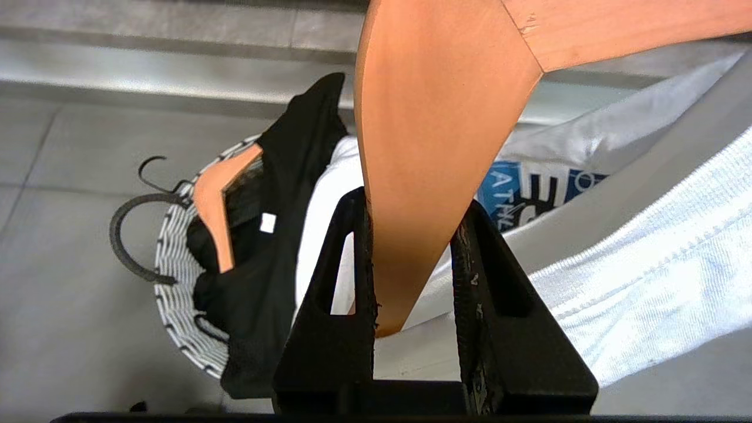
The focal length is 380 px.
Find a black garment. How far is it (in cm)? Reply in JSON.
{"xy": [244, 297], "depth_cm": 50.4}
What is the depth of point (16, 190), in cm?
91.0
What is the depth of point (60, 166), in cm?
92.8
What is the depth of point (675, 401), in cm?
75.9
